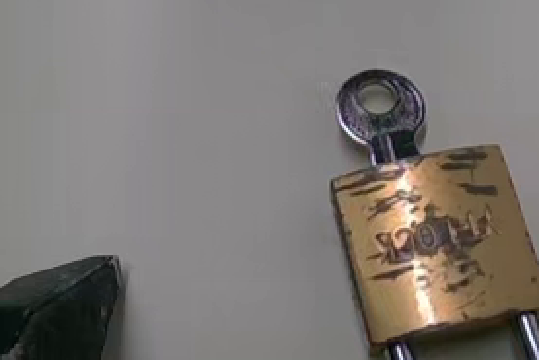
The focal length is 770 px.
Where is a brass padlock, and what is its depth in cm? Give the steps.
Location: (434, 226)
Endpoints: (358, 299), (531, 247)
Span in pixels = sqrt((531 - 358)^2 + (299 - 247)^2) = 181 px
Physical span: about 2.3 cm
Distance = focal length * physical span / span in pixels = 770 * 2.3 / 181 = 9.8 cm
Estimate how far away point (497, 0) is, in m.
0.122
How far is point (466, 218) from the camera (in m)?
0.098
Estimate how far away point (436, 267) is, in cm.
9.6
